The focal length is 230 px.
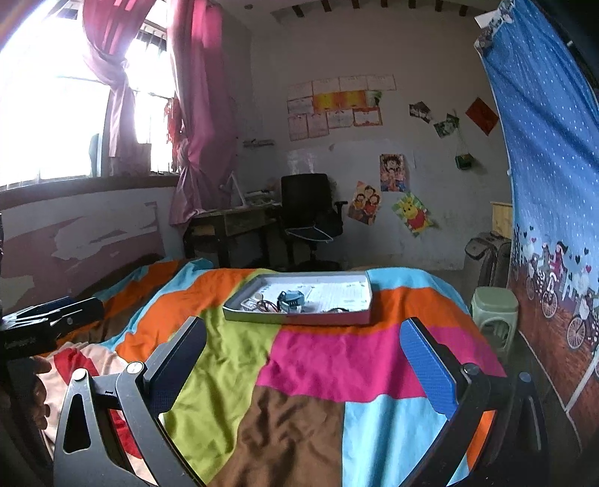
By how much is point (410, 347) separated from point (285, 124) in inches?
99.65

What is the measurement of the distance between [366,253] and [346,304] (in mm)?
1797

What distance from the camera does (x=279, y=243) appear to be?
99.33 inches

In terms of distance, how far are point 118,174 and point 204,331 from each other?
4.256 feet

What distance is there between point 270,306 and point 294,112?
2259 millimetres

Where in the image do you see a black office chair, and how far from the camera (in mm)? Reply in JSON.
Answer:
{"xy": [309, 209], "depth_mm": 2046}

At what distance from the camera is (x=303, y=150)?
7.223 ft

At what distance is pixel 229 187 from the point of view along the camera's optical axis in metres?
1.836

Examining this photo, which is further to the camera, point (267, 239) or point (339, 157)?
point (267, 239)

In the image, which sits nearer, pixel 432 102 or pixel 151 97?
pixel 151 97

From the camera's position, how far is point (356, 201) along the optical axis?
2.167 m

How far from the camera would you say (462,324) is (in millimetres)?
396

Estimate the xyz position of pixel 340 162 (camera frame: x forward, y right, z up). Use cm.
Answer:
(212.1, 38.7, 88.8)

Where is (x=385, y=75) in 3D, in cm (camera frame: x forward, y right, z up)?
(172.0, 86.5, 182.2)

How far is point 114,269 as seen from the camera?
90.9cm

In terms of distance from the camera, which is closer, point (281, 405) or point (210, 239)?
point (281, 405)

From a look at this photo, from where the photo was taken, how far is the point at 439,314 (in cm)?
43.1

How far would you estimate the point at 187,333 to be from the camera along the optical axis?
0.289 feet

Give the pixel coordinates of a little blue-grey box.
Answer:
[291,298]

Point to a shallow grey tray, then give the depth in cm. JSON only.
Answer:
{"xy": [299, 317], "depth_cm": 47.7}
